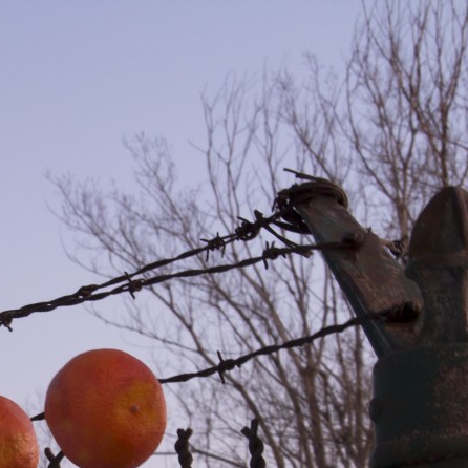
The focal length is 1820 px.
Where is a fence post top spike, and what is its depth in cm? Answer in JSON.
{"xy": [455, 268], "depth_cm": 95.0}
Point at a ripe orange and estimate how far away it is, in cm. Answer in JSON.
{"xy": [106, 410], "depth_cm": 110.2}
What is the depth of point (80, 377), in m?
1.116
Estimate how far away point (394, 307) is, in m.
0.951
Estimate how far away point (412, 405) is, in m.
0.931
